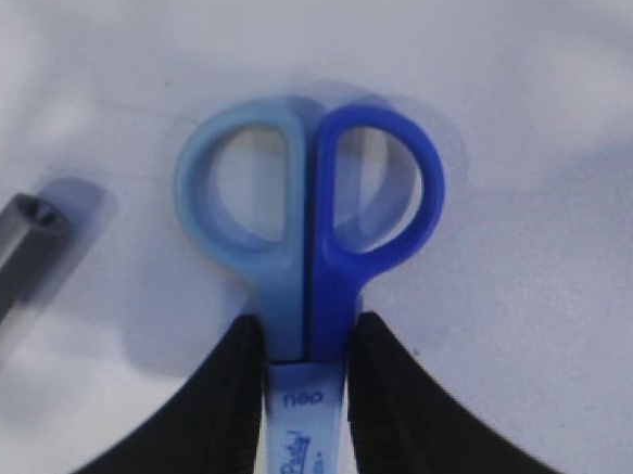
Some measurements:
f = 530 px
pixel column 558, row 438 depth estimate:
0.140 meters.
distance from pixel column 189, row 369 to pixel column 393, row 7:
0.088 meters.
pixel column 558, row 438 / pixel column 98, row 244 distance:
0.122 meters.
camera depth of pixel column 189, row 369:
0.122 meters.
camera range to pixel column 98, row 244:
0.110 meters.
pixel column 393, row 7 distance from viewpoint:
0.099 meters.
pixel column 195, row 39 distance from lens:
0.098 meters.
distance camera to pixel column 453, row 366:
0.129 meters.
